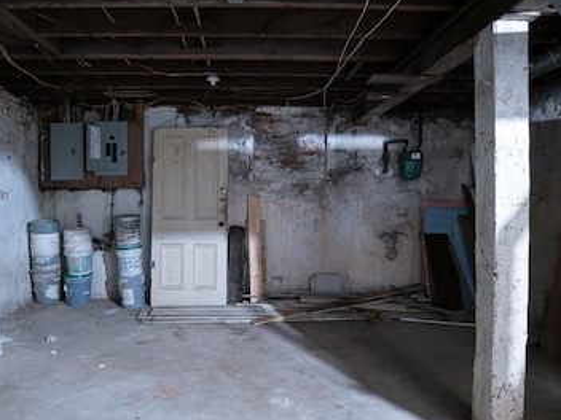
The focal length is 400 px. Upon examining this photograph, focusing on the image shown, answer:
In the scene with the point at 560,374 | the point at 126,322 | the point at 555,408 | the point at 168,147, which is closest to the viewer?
the point at 555,408

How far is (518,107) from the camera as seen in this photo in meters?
2.12

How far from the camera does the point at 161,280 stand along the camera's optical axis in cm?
449

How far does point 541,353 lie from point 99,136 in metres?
4.86

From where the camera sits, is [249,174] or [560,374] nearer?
[560,374]

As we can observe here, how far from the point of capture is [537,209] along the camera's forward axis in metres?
4.03

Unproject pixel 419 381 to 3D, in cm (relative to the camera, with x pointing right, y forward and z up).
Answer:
(94, 287, -118)

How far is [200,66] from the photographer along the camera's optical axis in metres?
3.59

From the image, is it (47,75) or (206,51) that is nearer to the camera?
(206,51)

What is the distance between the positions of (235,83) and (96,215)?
2360mm

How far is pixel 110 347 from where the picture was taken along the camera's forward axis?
10.5ft

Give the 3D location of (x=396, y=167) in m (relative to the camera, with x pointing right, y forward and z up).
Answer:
(1.40, 5.22, 0.52)

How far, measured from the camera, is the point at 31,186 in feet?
14.6

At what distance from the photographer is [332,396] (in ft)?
8.40

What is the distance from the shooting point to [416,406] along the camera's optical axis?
2509 millimetres

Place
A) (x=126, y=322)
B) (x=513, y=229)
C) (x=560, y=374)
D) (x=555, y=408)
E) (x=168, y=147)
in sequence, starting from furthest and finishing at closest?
(x=168, y=147) → (x=126, y=322) → (x=560, y=374) → (x=555, y=408) → (x=513, y=229)

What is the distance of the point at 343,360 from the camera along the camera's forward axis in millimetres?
3178

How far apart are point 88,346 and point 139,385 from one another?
934 millimetres

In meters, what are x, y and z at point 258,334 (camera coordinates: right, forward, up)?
(-0.22, 3.69, -1.16)

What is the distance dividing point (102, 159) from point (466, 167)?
4464mm

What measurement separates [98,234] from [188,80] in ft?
7.31

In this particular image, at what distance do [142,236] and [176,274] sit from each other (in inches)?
27.9

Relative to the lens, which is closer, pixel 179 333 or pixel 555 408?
pixel 555 408
